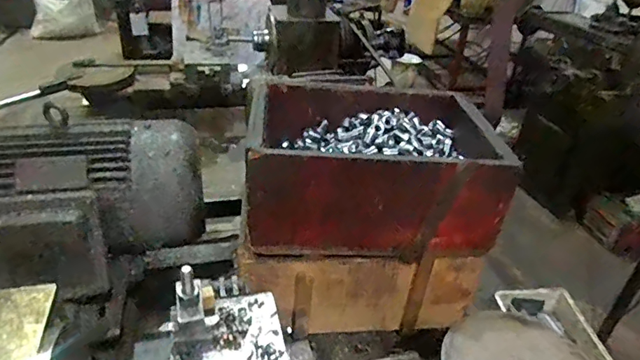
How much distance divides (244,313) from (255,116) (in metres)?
0.26

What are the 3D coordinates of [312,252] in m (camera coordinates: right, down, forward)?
(-0.010, 0.100, 0.643)

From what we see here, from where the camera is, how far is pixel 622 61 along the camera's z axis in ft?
6.51

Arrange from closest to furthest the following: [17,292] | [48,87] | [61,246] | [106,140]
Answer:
[17,292] < [61,246] < [106,140] < [48,87]

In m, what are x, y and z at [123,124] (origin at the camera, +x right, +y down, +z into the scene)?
(-0.280, -0.079, 0.667)

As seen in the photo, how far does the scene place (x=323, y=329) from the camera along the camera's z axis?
0.72 metres

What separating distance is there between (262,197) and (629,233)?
2297mm

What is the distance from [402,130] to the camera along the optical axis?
716 mm

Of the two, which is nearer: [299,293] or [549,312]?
[299,293]

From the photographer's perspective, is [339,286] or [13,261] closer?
[13,261]

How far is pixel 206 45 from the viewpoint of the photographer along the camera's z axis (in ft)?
4.11

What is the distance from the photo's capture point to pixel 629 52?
195.0cm

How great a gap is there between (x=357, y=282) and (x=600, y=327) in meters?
1.46

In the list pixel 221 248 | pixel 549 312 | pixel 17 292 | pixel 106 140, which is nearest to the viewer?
pixel 17 292

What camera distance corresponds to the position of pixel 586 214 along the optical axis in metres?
2.24

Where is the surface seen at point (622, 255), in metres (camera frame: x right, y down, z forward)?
(1.441, 0.361, 2.202)

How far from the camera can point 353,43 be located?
4.337 feet

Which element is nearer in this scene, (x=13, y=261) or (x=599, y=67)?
(x=13, y=261)

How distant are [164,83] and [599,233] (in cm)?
211.0

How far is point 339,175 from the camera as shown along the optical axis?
572 mm

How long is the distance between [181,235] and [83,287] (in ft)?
0.44

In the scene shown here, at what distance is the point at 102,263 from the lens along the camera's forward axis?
59.7cm

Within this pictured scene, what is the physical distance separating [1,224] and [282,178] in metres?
0.32
